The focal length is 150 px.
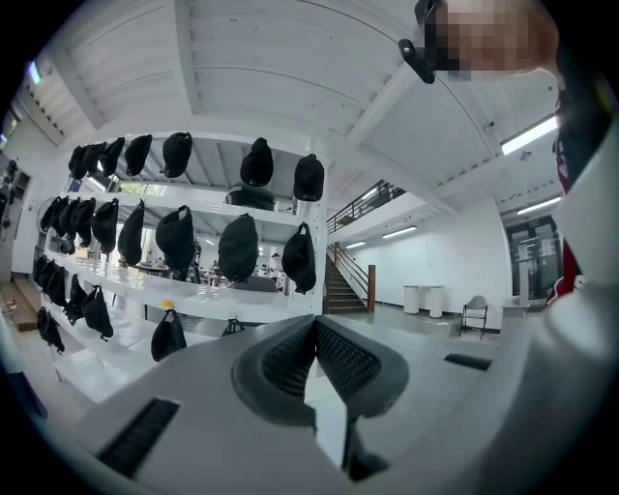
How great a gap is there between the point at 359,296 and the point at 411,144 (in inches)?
144.74

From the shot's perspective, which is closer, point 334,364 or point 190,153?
point 334,364

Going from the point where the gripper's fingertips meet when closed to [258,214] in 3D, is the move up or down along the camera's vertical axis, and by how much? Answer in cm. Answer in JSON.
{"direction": "up", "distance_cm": 18.3}

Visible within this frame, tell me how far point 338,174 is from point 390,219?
6.562 feet

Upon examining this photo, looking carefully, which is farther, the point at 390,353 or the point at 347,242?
the point at 347,242

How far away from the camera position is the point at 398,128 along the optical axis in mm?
1292

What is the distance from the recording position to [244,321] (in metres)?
0.50

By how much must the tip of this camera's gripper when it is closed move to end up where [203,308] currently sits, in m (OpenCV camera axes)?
(-0.423, 0.197, 0.350)

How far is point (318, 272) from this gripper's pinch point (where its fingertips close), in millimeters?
519

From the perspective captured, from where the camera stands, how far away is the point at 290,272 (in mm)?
578

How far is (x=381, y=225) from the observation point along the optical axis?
383.0cm

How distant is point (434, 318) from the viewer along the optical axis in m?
2.50

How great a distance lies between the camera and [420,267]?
3.44 metres

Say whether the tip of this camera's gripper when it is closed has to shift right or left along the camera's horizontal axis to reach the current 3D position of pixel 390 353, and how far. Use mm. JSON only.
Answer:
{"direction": "right", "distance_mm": 30}

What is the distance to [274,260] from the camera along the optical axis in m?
4.38

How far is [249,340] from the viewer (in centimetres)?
7.1

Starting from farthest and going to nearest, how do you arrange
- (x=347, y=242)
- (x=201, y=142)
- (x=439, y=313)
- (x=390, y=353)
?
(x=347, y=242), (x=439, y=313), (x=201, y=142), (x=390, y=353)

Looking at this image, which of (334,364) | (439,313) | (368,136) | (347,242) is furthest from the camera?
(347,242)

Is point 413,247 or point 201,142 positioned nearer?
point 201,142

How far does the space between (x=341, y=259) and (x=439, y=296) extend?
10.048 feet

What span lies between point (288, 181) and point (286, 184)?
1.73 inches

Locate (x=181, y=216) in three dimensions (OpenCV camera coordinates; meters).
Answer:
(-0.500, -0.109, 0.447)

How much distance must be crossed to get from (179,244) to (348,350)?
616 mm

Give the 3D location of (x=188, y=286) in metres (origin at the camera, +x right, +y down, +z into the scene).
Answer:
(-0.761, 0.263, 0.724)

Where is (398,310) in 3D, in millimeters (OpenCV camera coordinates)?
(2401, 1832, 3443)

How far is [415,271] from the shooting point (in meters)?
3.56

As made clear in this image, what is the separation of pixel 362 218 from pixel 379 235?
1184 millimetres
